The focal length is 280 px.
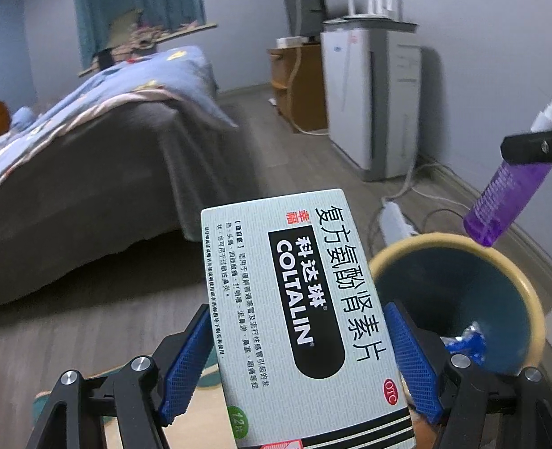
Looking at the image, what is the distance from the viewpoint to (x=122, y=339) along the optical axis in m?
0.609

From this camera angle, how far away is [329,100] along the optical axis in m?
1.128

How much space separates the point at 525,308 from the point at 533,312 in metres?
0.018

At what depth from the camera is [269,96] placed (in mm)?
2491

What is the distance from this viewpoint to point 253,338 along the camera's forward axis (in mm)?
99

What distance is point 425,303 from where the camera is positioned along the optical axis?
0.410m

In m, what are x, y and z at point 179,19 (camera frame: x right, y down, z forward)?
(-1.236, -2.480, 2.518)

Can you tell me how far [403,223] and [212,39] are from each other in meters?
2.870

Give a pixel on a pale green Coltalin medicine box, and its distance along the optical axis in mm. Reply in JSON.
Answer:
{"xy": [302, 335], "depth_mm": 100}

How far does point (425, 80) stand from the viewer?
0.824 m

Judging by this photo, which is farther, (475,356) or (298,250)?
(475,356)

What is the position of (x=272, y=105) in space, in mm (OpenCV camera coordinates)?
(-44, -1001, 2170)

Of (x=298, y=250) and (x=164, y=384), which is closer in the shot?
(x=164, y=384)

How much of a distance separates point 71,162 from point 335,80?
3.168 feet

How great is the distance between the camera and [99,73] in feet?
4.548

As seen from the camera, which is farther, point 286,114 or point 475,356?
point 286,114

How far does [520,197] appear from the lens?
128 mm

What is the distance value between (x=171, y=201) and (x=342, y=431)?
63.8 centimetres
